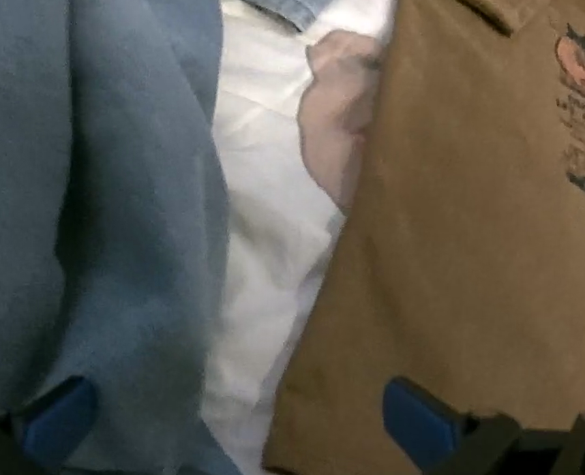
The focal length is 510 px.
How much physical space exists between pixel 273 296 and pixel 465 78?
0.699 feet

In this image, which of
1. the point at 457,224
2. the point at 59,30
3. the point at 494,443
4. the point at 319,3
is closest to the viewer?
the point at 494,443

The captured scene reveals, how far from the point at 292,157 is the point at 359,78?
84 millimetres

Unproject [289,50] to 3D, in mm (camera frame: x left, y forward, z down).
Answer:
(0, 314, -122)

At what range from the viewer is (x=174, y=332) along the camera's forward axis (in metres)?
0.163

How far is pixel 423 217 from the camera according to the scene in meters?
0.272

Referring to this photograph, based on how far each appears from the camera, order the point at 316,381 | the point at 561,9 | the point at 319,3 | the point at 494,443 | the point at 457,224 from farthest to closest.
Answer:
the point at 561,9 > the point at 319,3 > the point at 457,224 > the point at 316,381 > the point at 494,443

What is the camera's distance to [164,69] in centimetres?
15.7

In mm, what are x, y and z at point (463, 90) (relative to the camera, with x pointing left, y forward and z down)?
(-120, 326, -101)

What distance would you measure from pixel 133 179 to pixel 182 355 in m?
0.061

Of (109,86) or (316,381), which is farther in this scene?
(316,381)

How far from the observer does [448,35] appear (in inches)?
13.71

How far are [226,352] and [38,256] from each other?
0.352 ft

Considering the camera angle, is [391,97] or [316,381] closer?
[316,381]

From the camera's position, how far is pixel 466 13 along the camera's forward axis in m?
0.369

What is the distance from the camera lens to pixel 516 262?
0.277m

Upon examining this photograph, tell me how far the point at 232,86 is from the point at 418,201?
127 mm

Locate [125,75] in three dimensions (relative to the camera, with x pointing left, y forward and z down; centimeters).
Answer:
(5.2, 14.7, -5.2)

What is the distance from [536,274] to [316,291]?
5.41 inches

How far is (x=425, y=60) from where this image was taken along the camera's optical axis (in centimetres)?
32.7

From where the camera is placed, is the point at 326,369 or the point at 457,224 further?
the point at 457,224

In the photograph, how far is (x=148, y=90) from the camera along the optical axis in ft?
0.499

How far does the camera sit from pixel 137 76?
149 millimetres
